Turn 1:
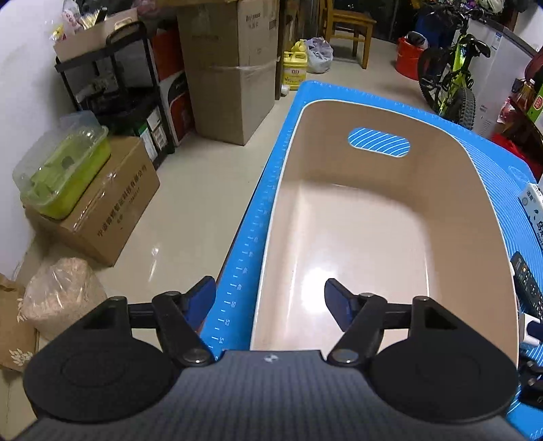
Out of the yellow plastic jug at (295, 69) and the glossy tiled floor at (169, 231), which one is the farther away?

the yellow plastic jug

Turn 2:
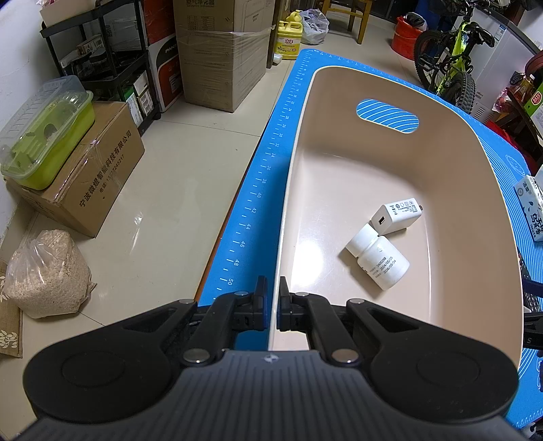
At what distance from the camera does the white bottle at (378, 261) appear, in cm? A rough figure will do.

roughly 21 cm

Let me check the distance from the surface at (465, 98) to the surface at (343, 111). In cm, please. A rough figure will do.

roughly 58 cm

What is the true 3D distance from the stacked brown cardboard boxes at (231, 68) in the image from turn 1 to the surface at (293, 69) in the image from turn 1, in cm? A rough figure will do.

roughly 64 cm

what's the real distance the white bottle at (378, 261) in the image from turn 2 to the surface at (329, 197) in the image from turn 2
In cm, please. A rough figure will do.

roughly 10 cm

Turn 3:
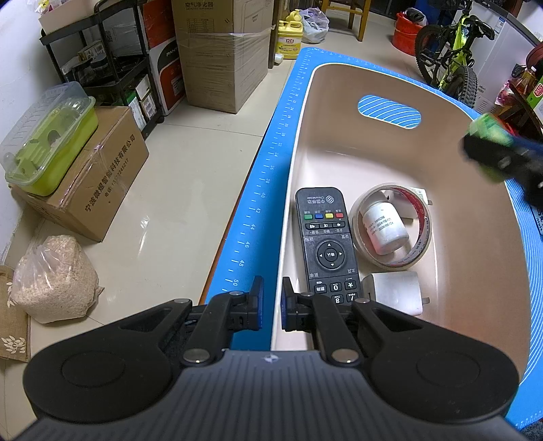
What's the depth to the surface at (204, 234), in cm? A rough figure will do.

roughly 74 cm

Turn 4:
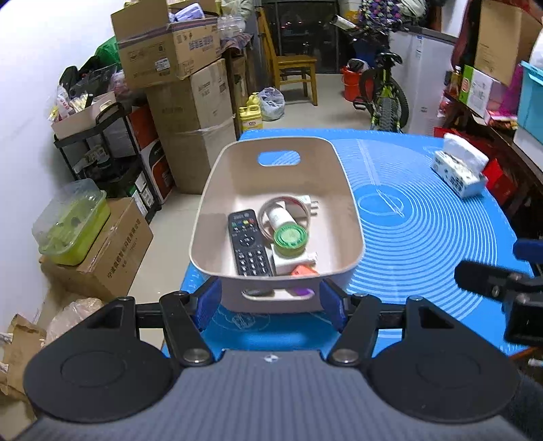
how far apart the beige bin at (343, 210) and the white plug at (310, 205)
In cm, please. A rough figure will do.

roughly 8 cm

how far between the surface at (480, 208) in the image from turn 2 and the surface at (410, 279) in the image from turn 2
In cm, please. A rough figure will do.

roughly 11 cm

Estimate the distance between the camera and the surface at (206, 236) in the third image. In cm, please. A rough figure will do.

roughly 74 cm

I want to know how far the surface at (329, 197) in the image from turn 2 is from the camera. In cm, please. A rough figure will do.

roughly 28 cm

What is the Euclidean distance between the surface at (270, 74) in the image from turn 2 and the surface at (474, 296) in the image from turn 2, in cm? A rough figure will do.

roughly 129 cm

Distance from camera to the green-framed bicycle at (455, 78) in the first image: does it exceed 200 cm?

no

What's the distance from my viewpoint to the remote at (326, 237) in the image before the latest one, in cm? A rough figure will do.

roughly 23 cm

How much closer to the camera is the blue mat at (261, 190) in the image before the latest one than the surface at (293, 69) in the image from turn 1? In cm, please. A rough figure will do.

98 cm

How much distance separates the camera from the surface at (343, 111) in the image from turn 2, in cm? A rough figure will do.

roughly 26 cm

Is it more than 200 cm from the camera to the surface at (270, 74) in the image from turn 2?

no

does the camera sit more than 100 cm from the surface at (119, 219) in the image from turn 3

no

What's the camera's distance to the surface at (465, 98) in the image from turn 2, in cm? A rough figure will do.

roughly 50 cm

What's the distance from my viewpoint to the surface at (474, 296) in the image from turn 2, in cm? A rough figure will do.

roughly 18 cm

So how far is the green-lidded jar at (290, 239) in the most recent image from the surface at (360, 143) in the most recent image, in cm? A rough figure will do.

roughly 44 cm

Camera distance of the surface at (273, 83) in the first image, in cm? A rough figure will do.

roughly 111 cm

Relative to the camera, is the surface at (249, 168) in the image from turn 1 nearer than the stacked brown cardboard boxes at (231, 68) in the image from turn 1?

no

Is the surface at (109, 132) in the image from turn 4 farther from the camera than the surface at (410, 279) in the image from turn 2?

yes

